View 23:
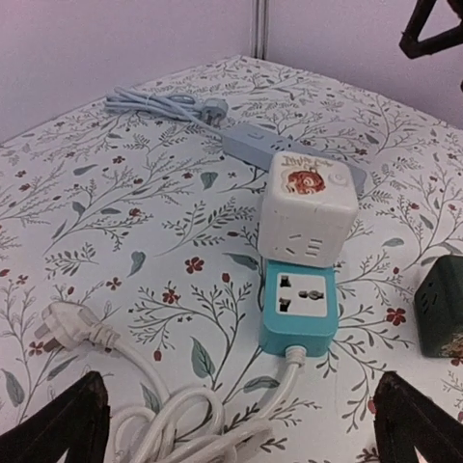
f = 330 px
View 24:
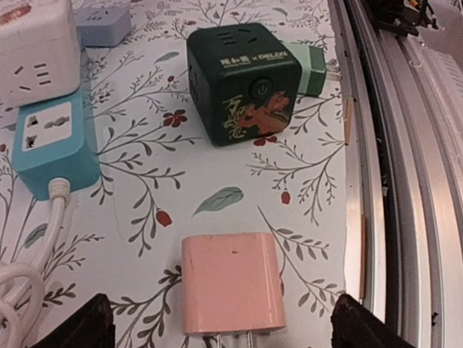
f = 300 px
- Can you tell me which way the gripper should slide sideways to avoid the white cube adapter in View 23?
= left
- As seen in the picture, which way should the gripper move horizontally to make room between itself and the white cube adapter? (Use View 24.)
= right
